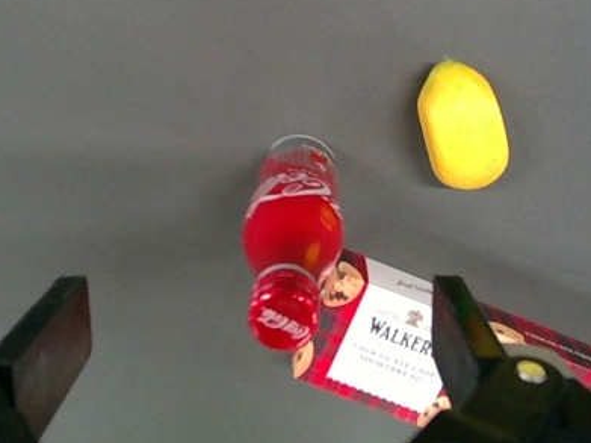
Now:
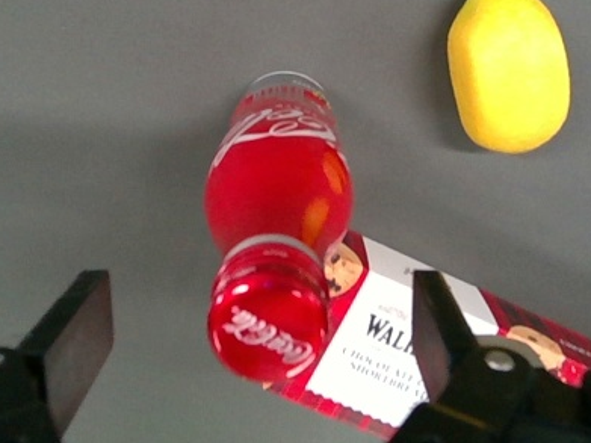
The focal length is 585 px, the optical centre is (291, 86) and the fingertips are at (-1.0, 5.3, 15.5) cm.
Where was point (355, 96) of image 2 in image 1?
[352, 149]
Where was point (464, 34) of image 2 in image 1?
[426, 104]
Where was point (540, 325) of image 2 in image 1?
[509, 321]
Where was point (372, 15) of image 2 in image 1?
[360, 88]
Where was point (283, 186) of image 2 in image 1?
[292, 231]
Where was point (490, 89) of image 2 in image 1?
[447, 145]
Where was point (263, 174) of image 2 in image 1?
[280, 223]
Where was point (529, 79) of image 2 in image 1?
[474, 136]
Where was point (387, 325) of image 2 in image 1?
[385, 325]
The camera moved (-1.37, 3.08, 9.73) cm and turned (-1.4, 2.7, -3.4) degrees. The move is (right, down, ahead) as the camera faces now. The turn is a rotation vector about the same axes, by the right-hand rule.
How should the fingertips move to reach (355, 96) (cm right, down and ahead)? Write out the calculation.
Same point in image 1: (352, 149)
Lens distortion: small
Without the rotation = (352, 149) rotated by (1.4, -2.7, 3.4) degrees = (321, 137)
Shift in y = 137 − 96 = 41 px
Pixels from centre = 137 − 86 = 51 px
Depth = (focal length × move down − pixels from centre × move ahead) ÷ shift = (585 × 3.08 − 51 × 9.73) ÷ 41 = (1801.8 − 496.23) ÷ 41 = 1305.57 ÷ 41 = 31.8 cm
Right of the camera = (x − centre x) × depth ÷ focal length = (355 − 291) × 31.8 ÷ 585 = 3.5 cm
Down from the camera = (y − centre y) × depth ÷ focal length = (96 − 86) × 31.8 ÷ 585 = 0.5 cm
From the fingertips = (right, down, depth) − fingertips = (3.5, 0.5, 31.8) − (-1.0, 5.3, 15.5) = (4.5, -4.8, 16.3) cm
Between the fingers? no
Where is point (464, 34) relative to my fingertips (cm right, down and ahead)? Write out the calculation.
Same point in image 1: (426, 104)
Lens distortion: small
Without the rotation = (426, 104) rotated by (1.4, -2.7, 3.4) degrees = (396, 97)
Shift in x = 396 − 464 = -68 px
Pixels from centre = 396 − 291 = 105 px
Depth = (focal length × move right − pixels from centre × move ahead) ÷ shift = (585 × (-1.37) − 105 × 9.73) ÷ (-68) = (-801.45 − 1021.65) ÷ (-68) = -1823.1 ÷ (-68) = 26.8 cm
Right of the camera = (x − centre x) × depth ÷ focal length = (464 − 291) × 26.8 ÷ 585 = 7.9 cm
Down from the camera = (y − centre y) × depth ÷ focal length = (34 − 86) × 26.8 ÷ 585 = -2.4 cm
From the fingertips = (right, down, depth) − fingertips = (7.9, -2.4, 26.8) − (-1.0, 5.3, 15.5) = (8.9, -7.7, 11.3) cm
Between the fingers? no
